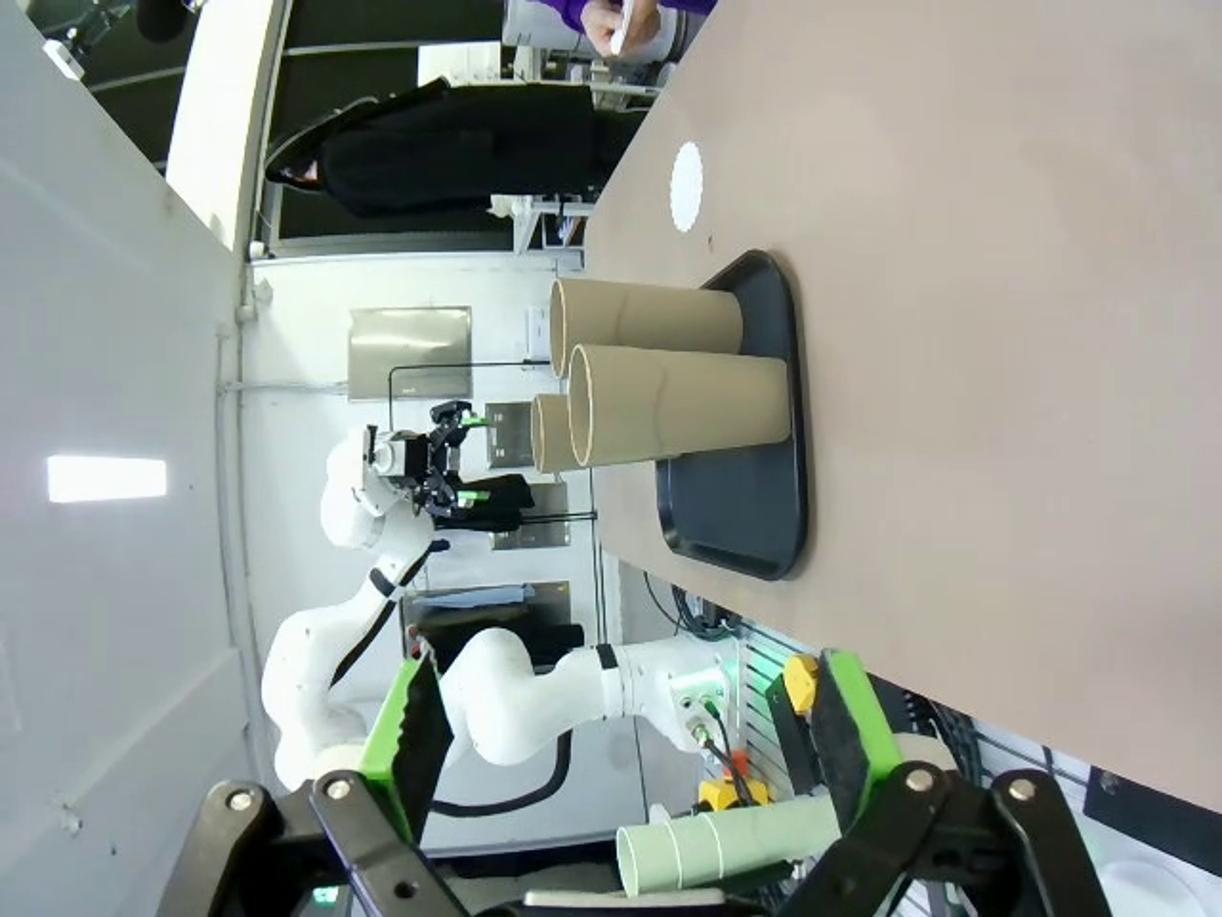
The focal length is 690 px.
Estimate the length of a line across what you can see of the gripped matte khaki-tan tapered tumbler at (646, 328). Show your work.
True size: about 16.8 cm
Opposite edges: (550, 328), (741, 328)
Size in pixels = 741 - 550 = 191 px
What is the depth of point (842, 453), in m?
0.444
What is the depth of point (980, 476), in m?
0.316
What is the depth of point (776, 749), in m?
0.868
